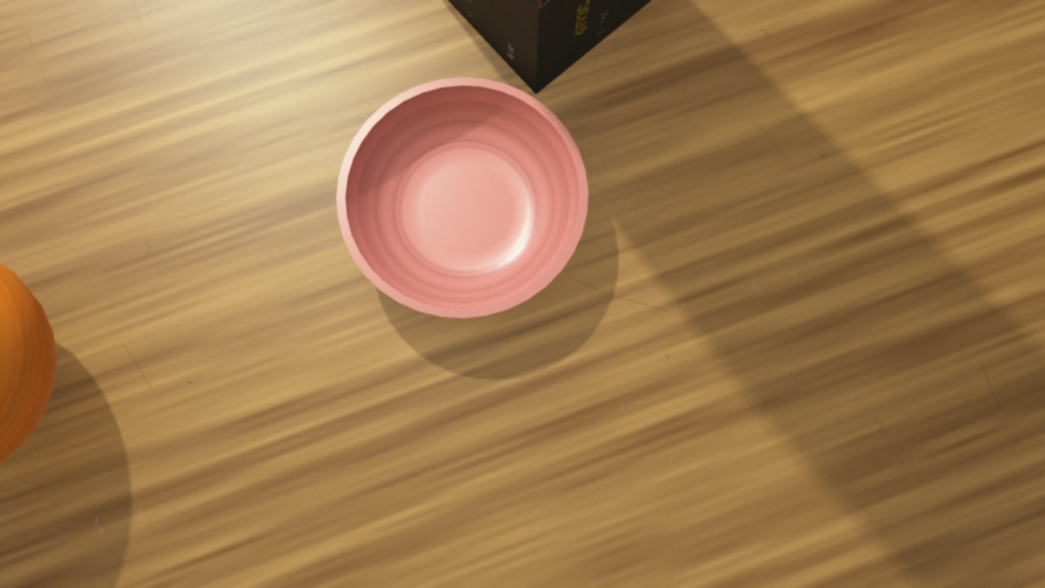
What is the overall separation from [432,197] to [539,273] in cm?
5.1

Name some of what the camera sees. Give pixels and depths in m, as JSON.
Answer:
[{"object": "bowl", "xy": [462, 198], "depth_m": 0.340}]

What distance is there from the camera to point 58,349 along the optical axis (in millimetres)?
333

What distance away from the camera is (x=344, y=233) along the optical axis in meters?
0.321

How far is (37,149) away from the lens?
34.9cm

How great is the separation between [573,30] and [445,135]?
59 millimetres

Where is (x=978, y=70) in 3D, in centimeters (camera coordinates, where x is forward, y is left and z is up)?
(35.4, -17.0, 8.3)

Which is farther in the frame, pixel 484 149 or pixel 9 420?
pixel 484 149

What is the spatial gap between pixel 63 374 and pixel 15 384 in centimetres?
4.9

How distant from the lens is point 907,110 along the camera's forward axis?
1.152 feet

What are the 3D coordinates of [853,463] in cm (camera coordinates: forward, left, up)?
(32.4, -11.3, -5.8)

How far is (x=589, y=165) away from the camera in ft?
1.138

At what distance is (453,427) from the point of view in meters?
0.327

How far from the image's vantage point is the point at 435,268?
0.334 meters

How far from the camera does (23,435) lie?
0.975ft

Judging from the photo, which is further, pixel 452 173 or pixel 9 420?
pixel 452 173

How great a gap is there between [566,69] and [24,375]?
8.26 inches

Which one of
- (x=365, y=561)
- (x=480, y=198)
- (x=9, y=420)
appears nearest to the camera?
(x=9, y=420)
